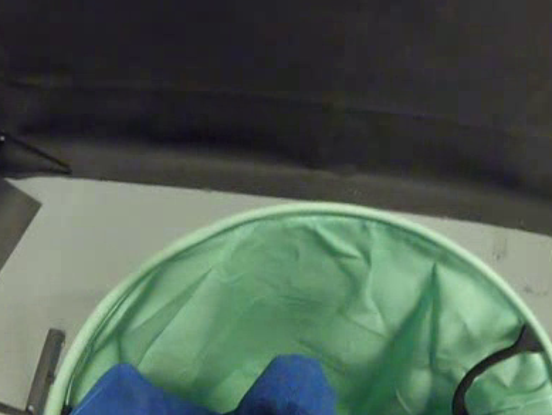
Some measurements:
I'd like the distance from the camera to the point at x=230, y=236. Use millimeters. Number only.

310

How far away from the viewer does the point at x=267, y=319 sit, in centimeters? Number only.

46.1

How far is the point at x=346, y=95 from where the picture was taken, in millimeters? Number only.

690

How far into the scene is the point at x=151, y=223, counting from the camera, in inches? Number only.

32.4

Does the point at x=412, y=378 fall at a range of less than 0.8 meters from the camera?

Yep.

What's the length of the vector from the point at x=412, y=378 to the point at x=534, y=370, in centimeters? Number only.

16.2

